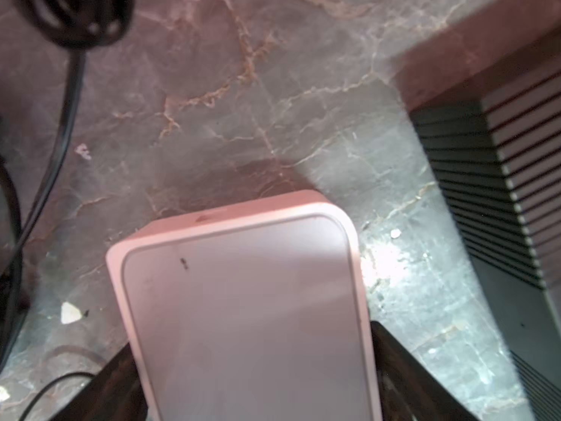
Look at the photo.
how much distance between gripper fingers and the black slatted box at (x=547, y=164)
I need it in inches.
3.7 in

